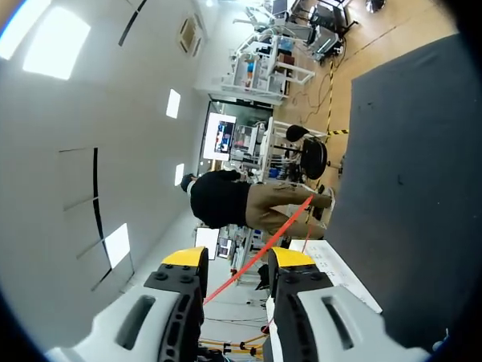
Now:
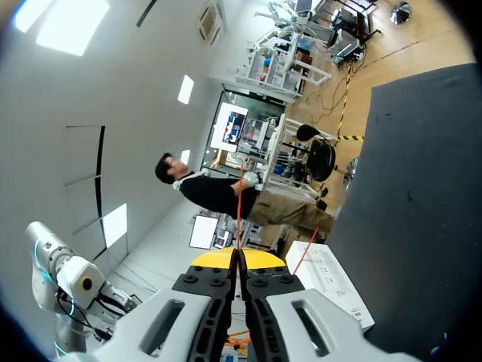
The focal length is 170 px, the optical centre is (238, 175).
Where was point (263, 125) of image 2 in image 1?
[253, 131]
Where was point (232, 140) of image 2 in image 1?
[224, 149]
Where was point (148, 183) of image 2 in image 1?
[147, 200]
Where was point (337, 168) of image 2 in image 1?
[330, 164]
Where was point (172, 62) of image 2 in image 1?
[157, 77]
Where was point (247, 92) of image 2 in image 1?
[234, 100]
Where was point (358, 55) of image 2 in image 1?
[338, 49]
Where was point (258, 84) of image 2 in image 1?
[244, 91]
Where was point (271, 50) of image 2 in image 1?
[252, 55]
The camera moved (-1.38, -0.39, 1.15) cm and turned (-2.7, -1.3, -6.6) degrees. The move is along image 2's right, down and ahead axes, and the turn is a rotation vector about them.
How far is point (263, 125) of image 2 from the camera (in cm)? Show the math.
Same point in image 1: (253, 131)
Lens distortion: small
With the camera's turn undone = (253, 131) rotated by (2.7, 1.3, 6.6) degrees = (263, 125)
Shift in x = 263 - 263 = 0 px, too small to triangulate
Estimated depth ≈ 213.2 cm
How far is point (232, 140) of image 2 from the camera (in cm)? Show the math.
Same point in image 1: (224, 149)
Lens distortion: small
With the camera's turn undone = (224, 149) rotated by (2.7, 1.3, 6.6) degrees = (231, 140)
Shift in x = 231 - 232 = -1 px, too small to triangulate
Estimated depth ≈ 220.2 cm
